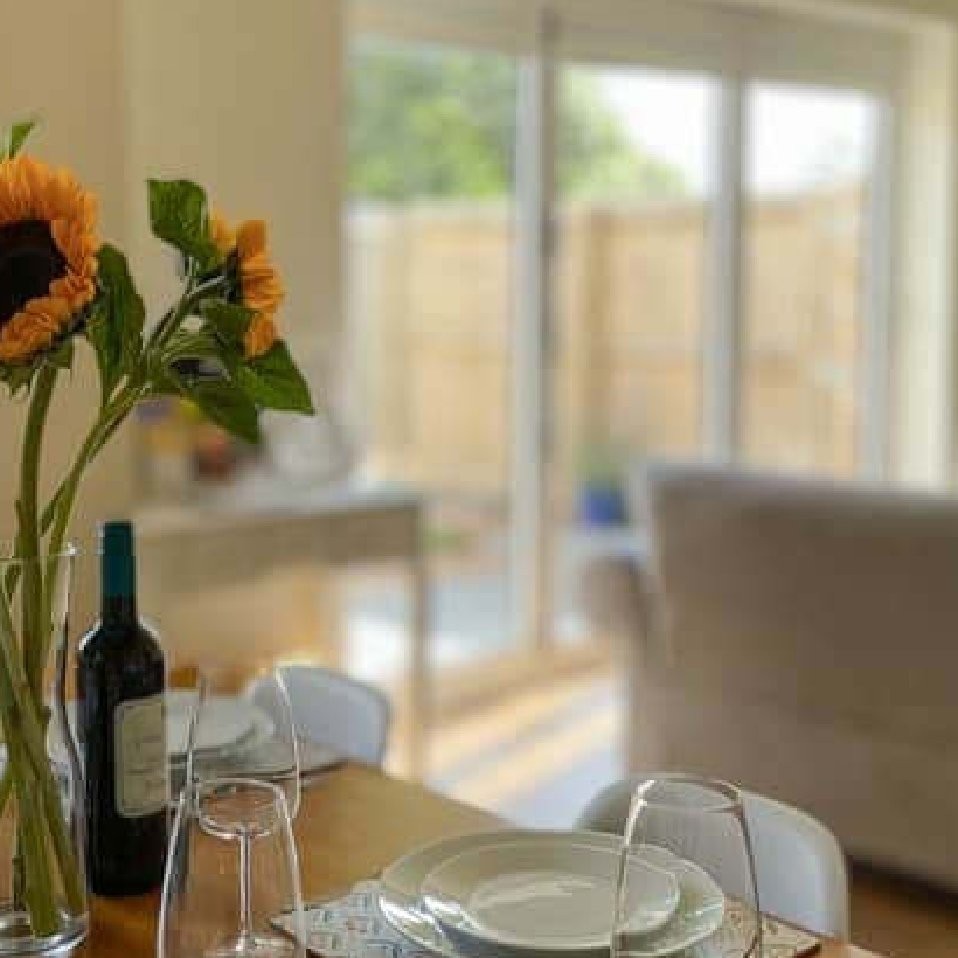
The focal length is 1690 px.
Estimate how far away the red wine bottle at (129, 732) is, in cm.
135.5
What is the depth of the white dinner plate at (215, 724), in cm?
174.4
